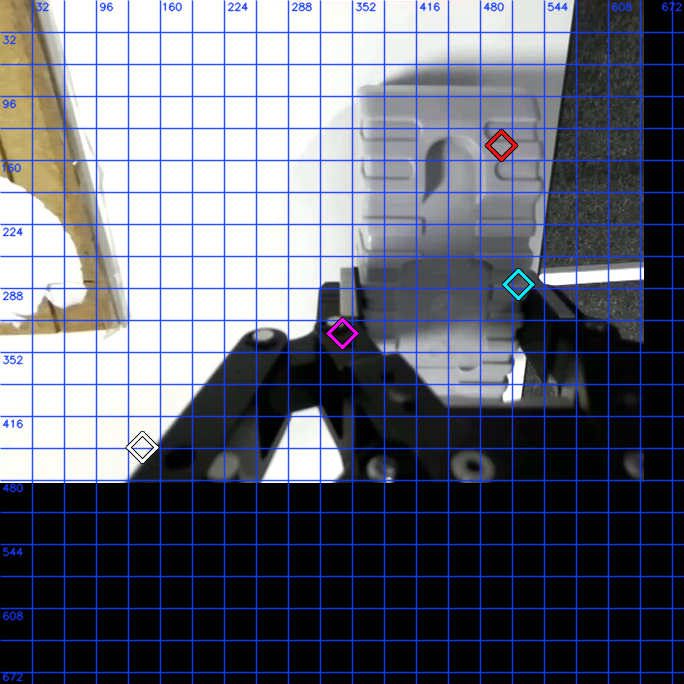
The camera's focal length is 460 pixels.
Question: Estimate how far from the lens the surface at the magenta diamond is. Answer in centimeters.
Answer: 12.2 centimeters

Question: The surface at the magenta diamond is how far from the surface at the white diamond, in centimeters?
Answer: 18.8 centimeters

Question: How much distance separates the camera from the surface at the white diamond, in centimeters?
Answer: 25.3 centimeters

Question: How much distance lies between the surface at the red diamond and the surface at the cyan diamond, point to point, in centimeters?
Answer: 4.5 centimeters

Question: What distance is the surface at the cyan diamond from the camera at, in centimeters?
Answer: 14.7 centimeters

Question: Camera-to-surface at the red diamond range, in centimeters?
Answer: 13.6 centimeters

